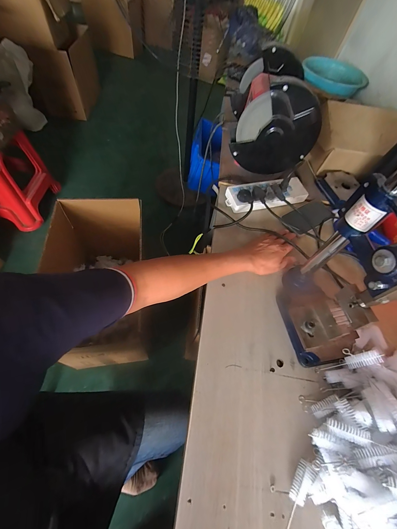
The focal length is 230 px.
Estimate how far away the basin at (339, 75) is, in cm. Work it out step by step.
Edges: (301, 62), (368, 84)
Actual size ≈ 33.7 cm
Size in pixels = √((368 - 301)² + (84 - 62)²) = 71 px
Distance from the camera = focal length · actual size / size in pixels = 230 · 33.7 / 71 = 109.2 cm
